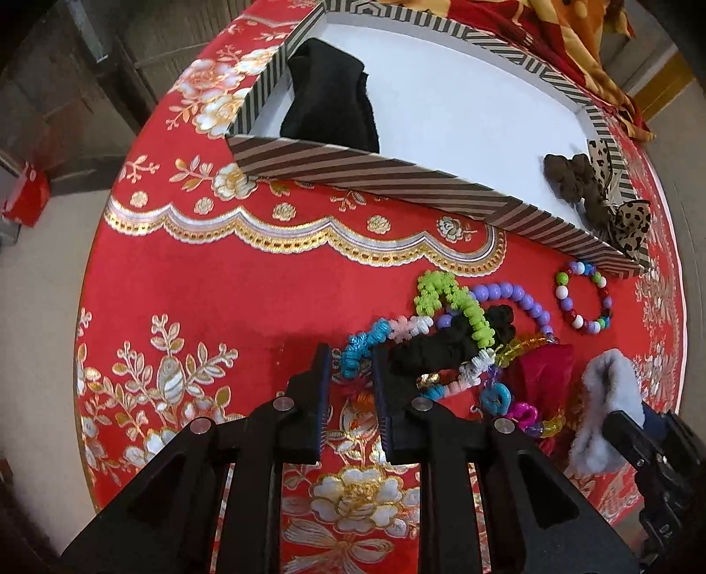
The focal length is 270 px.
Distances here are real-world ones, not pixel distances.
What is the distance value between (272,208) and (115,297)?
11.2 cm

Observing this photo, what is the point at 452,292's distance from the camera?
0.13 meters

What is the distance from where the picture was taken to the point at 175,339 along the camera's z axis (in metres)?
0.12

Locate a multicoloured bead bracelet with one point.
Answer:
[582, 300]

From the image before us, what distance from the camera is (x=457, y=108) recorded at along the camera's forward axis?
0.17 m

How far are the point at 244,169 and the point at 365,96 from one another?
0.08m

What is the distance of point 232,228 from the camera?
137 mm

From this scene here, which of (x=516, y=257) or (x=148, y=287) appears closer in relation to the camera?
(x=148, y=287)

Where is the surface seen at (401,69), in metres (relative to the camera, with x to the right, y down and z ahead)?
(0.044, -0.186, 0.172)

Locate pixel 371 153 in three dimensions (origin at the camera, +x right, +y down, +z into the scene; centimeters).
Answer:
(1.0, -5.9, 10.9)

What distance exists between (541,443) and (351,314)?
134 mm

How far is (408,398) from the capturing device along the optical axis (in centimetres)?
8.4

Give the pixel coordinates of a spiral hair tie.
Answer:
[357, 348]

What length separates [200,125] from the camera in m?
0.15

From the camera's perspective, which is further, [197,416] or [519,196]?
[519,196]

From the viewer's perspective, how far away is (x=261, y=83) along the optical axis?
0.12 m

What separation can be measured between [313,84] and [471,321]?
13.8 centimetres

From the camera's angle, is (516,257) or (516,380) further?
(516,257)

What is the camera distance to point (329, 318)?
0.13 m

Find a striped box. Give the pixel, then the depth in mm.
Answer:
[397, 176], 121 mm
